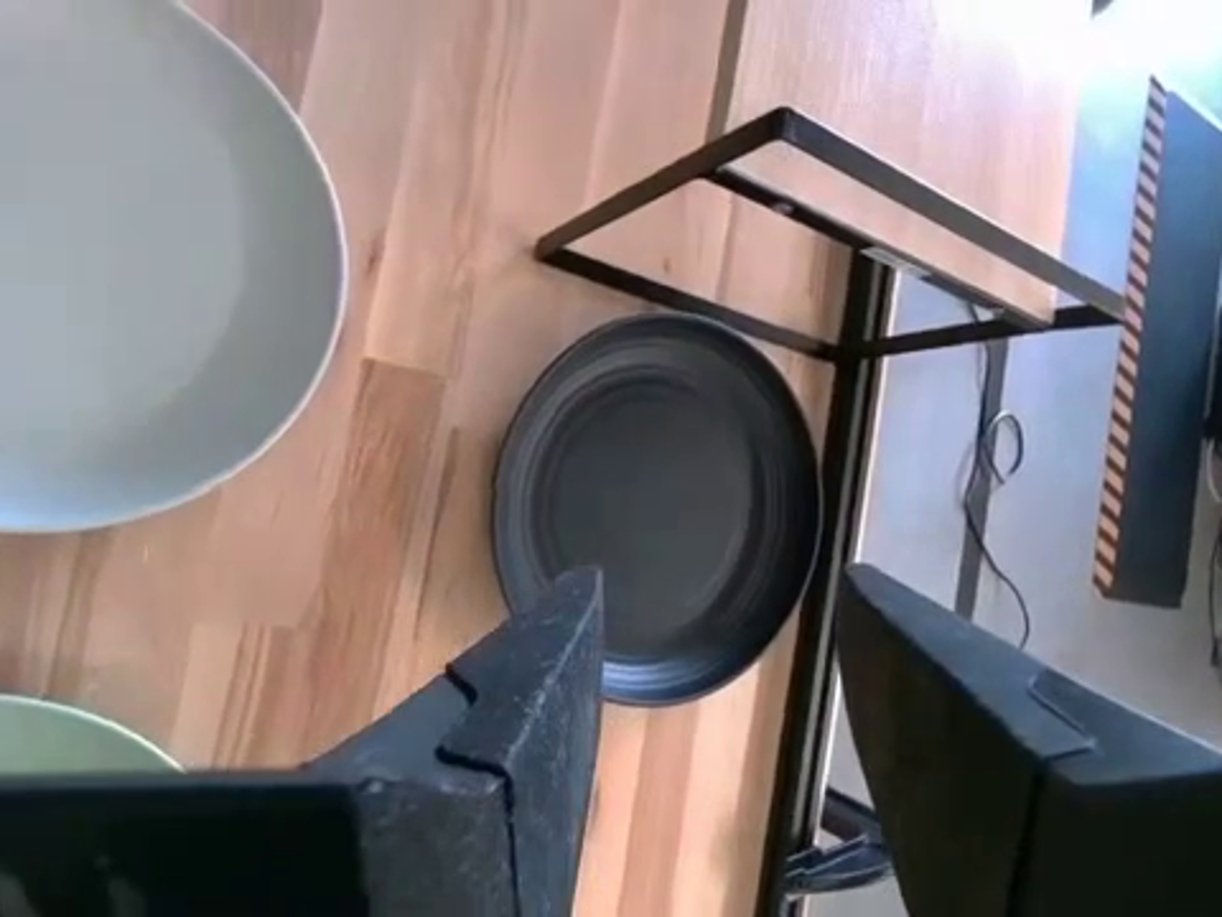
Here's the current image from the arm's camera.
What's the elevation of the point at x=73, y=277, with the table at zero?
Its height is 0.0 inches.

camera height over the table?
The camera is at 14.6 inches.

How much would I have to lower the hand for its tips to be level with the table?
I'd estimate 11.2 inches.

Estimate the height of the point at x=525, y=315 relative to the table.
It's 0.0 inches up.

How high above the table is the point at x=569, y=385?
It's 0.6 inches up.

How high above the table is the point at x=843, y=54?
Its height is 5.8 inches.

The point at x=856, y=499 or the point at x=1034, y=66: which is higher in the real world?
The point at x=1034, y=66 is higher.

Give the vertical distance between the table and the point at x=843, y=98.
Its height is 5.8 inches.

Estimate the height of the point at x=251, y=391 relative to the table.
Its height is 0.6 inches.

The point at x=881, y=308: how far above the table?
Its height is 0.6 inches.

